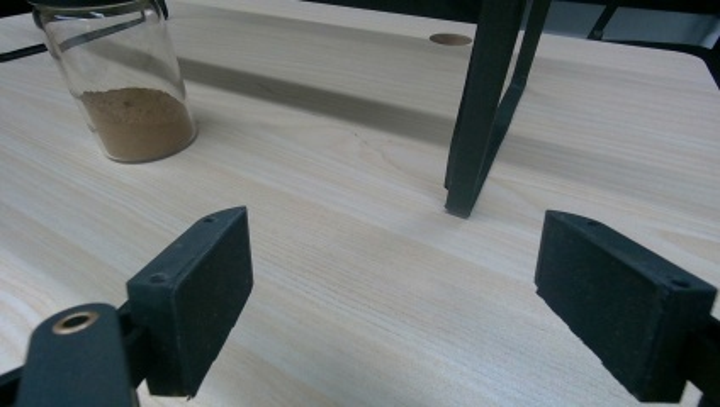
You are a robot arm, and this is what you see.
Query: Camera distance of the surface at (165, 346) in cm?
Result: That's 6.5 cm.
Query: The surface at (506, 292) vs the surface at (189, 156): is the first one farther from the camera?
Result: no
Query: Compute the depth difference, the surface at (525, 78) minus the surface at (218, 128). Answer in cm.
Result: 7.8 cm behind.
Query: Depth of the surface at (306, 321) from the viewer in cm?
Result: The camera is 18.6 cm from the surface at (306, 321).
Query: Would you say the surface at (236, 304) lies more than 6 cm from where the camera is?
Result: yes
